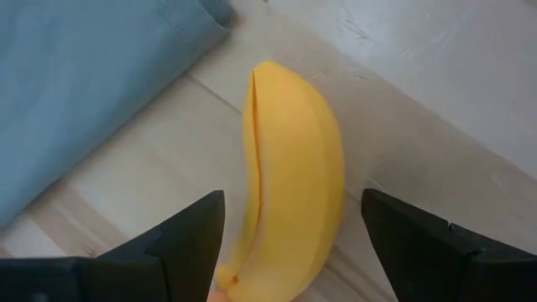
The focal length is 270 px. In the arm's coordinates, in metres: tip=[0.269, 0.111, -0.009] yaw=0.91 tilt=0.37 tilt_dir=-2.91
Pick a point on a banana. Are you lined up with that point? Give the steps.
Banana: at (271, 268)
Spot straight below the gripper: (295, 199)
Gap right in the image ≈ -0.004 m
Gap up in the image ≈ -0.018 m
Image right, in the arm's axes = (cos(yaw), sin(yaw)) = (cos(0.91), sin(0.91)) = (0.614, 0.790)
Image up, in the arm's axes = (-sin(yaw), cos(yaw)) = (-0.790, 0.614)
Move = gap right · image right + gap up · image up = -0.004 · (0.614, 0.790) + (-0.018) · (-0.790, 0.614) = (0.012, -0.014) m
New position = tip + move = (0.269, 0.111) + (0.012, -0.014) = (0.281, 0.097) m
Length of the move = √(0.012² + (-0.014)²) = 0.018 m
Lined up (within 0.02 m)? 0.018 < 0.02, so yes
